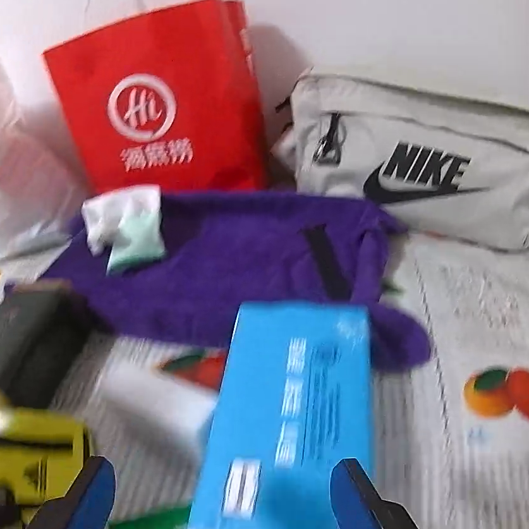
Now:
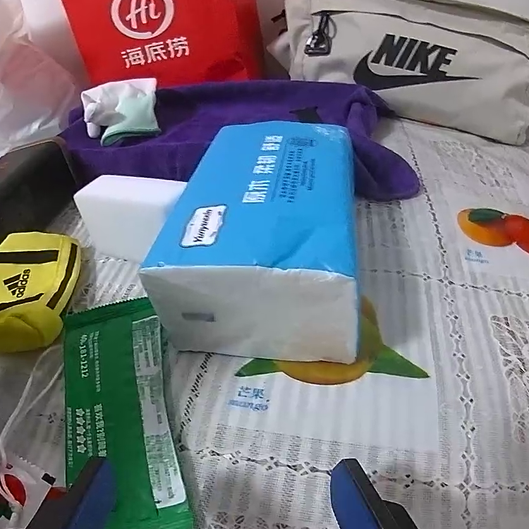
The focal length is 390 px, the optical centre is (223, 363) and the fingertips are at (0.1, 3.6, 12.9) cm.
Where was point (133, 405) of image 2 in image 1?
out of view
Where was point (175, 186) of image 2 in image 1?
[204, 400]
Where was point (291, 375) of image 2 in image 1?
out of view
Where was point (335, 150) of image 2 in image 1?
[358, 368]
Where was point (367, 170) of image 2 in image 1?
[381, 339]
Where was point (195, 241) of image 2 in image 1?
[235, 510]
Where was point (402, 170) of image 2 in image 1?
[415, 336]
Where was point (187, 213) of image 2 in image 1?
[224, 466]
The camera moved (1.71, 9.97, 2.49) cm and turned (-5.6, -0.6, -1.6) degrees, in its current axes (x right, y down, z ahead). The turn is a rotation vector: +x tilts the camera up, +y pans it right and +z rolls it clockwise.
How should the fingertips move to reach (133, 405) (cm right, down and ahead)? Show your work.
In image 1: out of view, so can't triangulate
Depth: about 17.2 cm
Right of the camera = (x - centre x) * depth / focal length = (133 - 223) * 17.2 / 390 = -4.0 cm
Down from the camera = (y - centre y) * depth / focal length = (405 - 363) * 17.2 / 390 = 1.9 cm
Offset = (right, down, depth) - fingertips = (-4.0, 1.9, 17.2) - (0.1, 3.6, 12.9) = (-4.1, -1.7, 4.3) cm
Would closing now pinch that exact spot? no
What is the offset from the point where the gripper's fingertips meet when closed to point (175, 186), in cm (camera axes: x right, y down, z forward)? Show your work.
In image 1: (204, 400)
Lens distortion: too large to triangulate
Depth: about 20.2 cm
Right of the camera: about -2.7 cm
Down from the camera: about -9.9 cm
Offset = (right, down, depth) - fingertips = (-2.7, -9.9, 20.2) - (0.1, 3.6, 12.9) = (-2.8, -13.5, 7.3) cm
Would closing now pinch that exact spot? no
